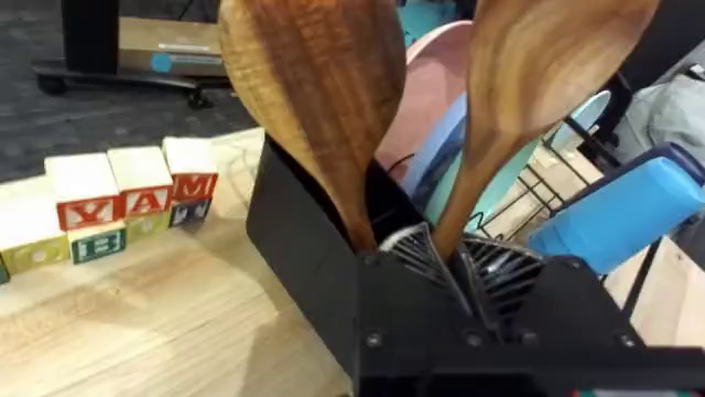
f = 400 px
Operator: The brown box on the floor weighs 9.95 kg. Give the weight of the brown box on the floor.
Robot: 9.95 kg
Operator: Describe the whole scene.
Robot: A black gripper is near a dark container on a light wooden tabletop, with two large wooden utensils standing upright in front of the camera. Colorful letter blocks are stacked on the left, and pastel dishes in a wire rack and a blue object are on the right. Behind the table, a brown box rests on a dark gray floor.
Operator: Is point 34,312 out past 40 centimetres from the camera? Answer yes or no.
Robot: no
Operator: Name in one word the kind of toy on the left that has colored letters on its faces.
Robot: Blocks
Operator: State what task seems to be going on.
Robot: Handling wooden utensils at a dark container
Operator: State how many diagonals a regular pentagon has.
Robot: A regular pentagon has five diagonals.
